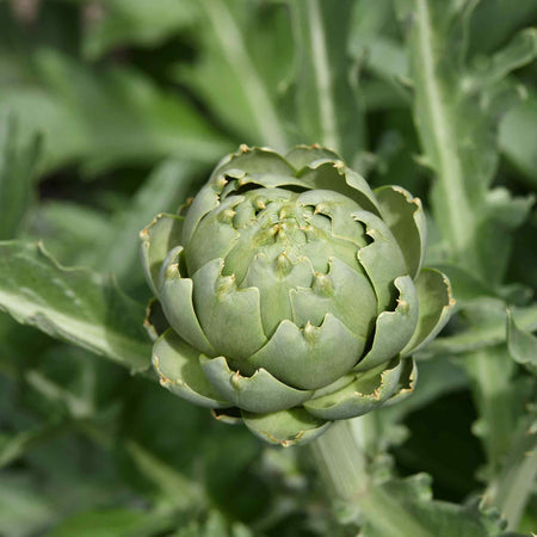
the artichoke physical width:
95 mm
camera depth of the artichoke:
391 mm
